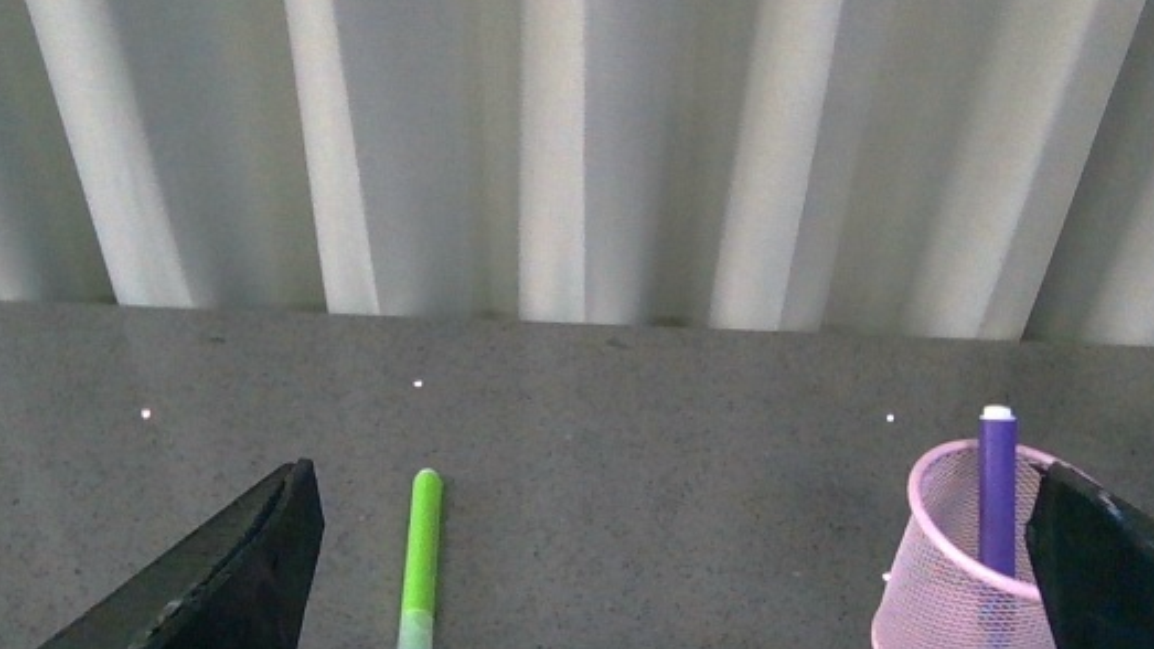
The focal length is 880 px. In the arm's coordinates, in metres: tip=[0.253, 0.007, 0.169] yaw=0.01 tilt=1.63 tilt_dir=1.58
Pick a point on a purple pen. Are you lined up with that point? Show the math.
Purple pen: at (996, 422)
Going straight down, the gripper lands: below the image
Offset right in the image ≈ 0.171 m
Offset up in the image ≈ 0.234 m
Image right, in the arm's axes = (cos(yaw), sin(yaw)) = (cos(0.01), sin(0.01)) = (1.000, 0.010)
Image up, in the arm's axes = (-sin(yaw), cos(yaw)) = (-0.010, 1.000)
Move = offset right × image right + offset up × image up = 0.171 × (1.000, 0.010) + 0.234 × (-0.010, 1.000) = (0.169, 0.236) m
Goal = tip + move = (0.253, 0.007) + (0.169, 0.236) = (0.422, 0.243) m
Distance to move = √(0.169² + 0.236²) = 0.290 m
Lined up (within 0.02 m)? 0.290 ≥ 0.02, so no
